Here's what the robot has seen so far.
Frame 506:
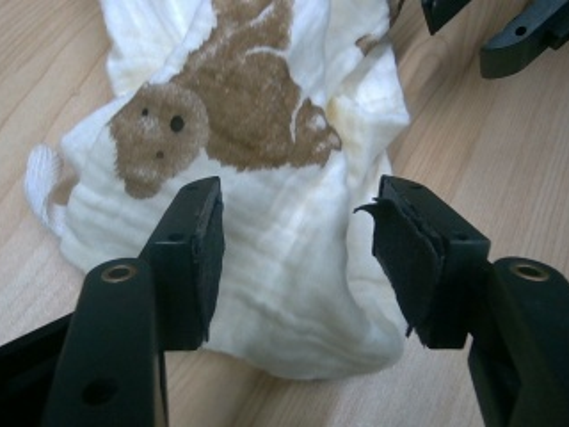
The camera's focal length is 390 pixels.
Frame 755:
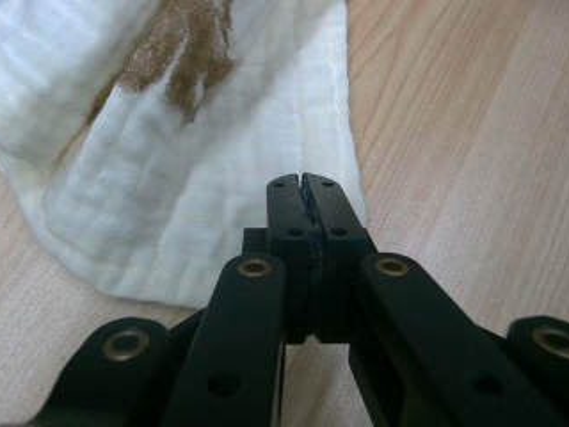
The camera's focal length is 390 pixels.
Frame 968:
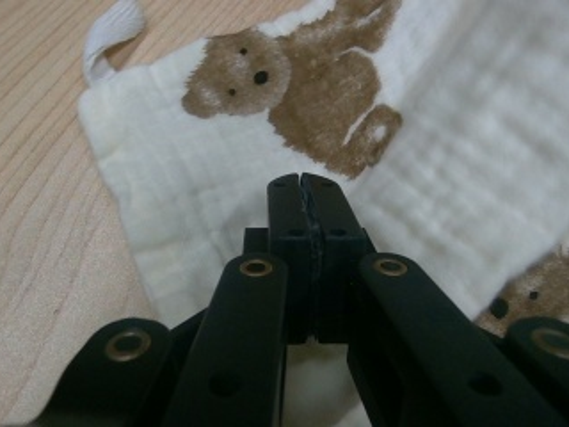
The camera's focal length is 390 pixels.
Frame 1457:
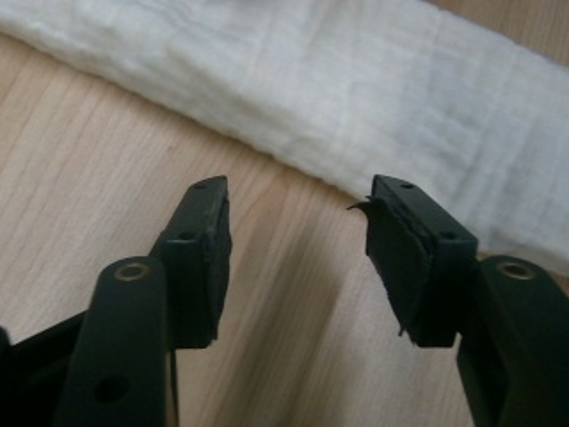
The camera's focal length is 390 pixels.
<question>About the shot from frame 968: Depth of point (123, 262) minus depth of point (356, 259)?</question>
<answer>Point (123, 262) sits 0.028m further back.</answer>
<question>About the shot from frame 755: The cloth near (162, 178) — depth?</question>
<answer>Roughly 0.099m.</answer>
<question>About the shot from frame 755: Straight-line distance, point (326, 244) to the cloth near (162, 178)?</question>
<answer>My estimate is 0.047m.</answer>
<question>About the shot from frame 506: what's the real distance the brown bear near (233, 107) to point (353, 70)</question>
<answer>That's roughly 0.064m.</answer>
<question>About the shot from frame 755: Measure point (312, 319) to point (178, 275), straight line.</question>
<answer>roughly 0.036m</answer>
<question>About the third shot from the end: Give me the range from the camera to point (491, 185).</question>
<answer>Roughly 0.122m.</answer>
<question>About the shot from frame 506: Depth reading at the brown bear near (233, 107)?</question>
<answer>0.110m, roughly.</answer>
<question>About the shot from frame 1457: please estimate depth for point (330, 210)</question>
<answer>Roughly 0.131m from the viewpoint.</answer>
